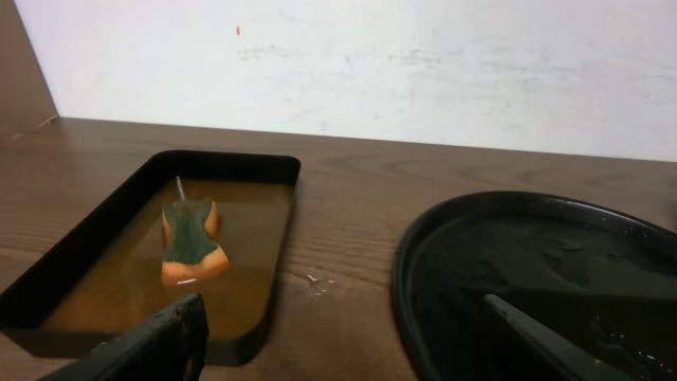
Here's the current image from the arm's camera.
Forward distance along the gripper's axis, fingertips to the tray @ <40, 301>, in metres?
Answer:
about 0.129 m
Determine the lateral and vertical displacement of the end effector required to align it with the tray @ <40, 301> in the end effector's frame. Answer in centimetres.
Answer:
left 23.4 cm, down 12.1 cm
